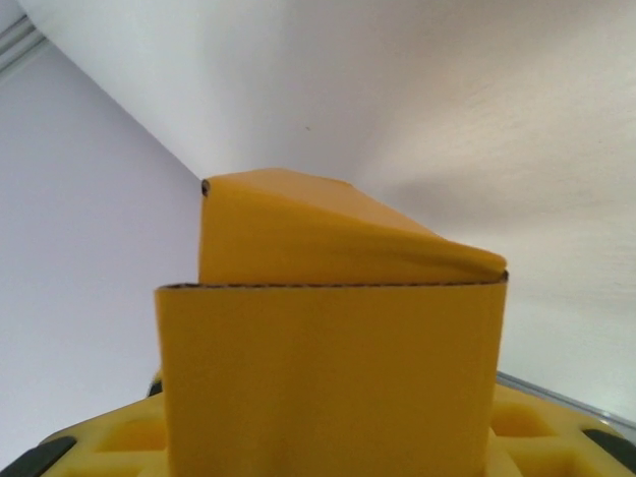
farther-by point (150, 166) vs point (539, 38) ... 0.602 m
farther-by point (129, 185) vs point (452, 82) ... 0.559 m
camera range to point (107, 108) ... 0.685 m
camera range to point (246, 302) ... 0.049 m
